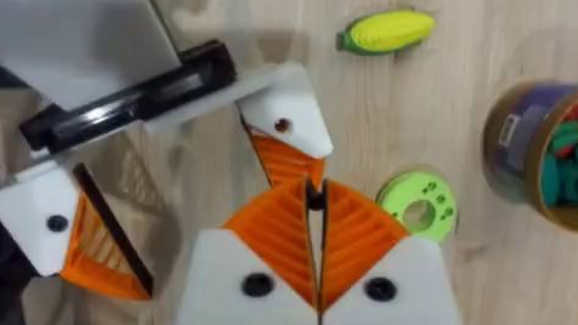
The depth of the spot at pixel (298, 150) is 25.8 centimetres.
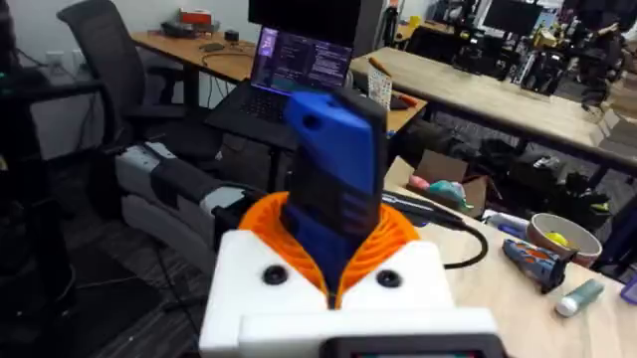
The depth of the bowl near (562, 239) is 83.6 centimetres.
